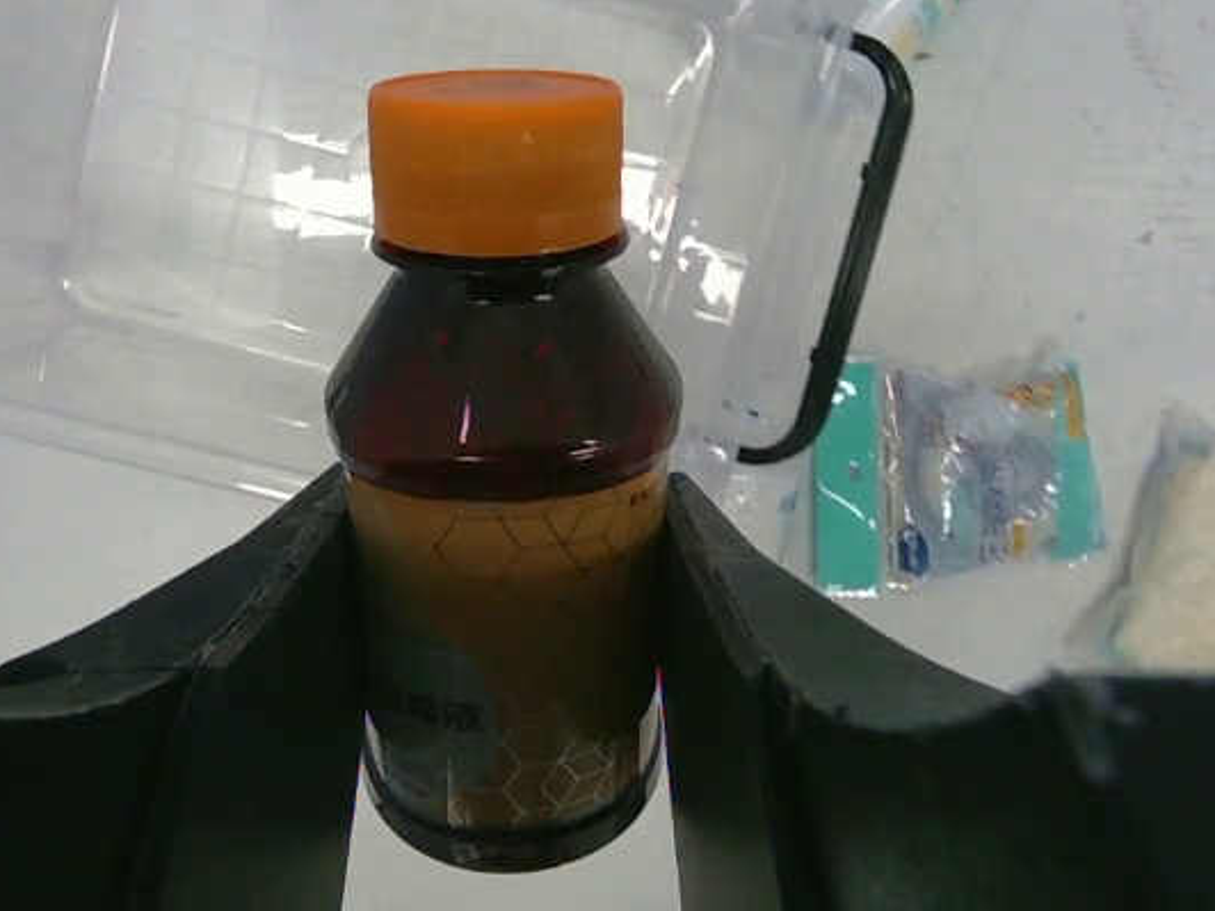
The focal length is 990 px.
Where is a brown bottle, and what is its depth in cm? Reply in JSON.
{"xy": [505, 375], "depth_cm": 10.6}
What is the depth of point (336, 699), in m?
0.114
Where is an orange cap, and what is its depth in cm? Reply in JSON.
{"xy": [494, 140], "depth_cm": 9.9}
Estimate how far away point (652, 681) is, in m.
0.128
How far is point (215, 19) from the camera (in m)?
0.319
